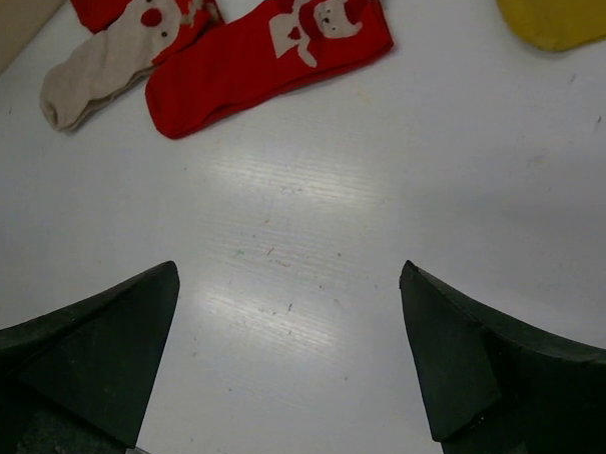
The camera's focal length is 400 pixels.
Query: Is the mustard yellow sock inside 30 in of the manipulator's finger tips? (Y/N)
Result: Y.
